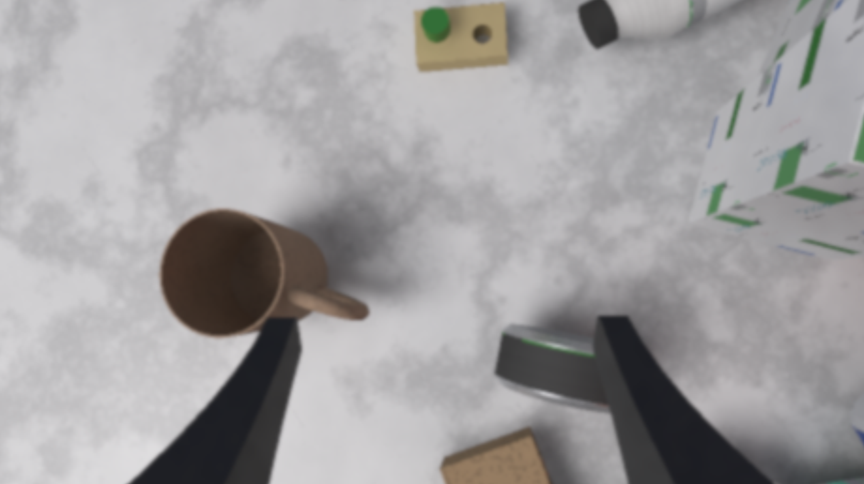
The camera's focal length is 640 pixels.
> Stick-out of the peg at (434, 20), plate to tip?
0.6 inches.
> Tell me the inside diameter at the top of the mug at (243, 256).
2.7 inches.
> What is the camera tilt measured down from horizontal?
82 degrees.
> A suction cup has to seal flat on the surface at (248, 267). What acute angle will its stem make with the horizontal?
90 degrees.
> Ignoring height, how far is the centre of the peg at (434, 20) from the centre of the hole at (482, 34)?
1.2 inches.
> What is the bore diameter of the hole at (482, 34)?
0.5 inches.
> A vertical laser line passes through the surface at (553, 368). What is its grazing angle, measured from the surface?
73 degrees.
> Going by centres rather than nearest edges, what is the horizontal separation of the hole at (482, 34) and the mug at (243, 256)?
8.4 inches.
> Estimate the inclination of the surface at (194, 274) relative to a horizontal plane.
89 degrees.
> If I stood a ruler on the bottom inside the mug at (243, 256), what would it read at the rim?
3.4 inches.
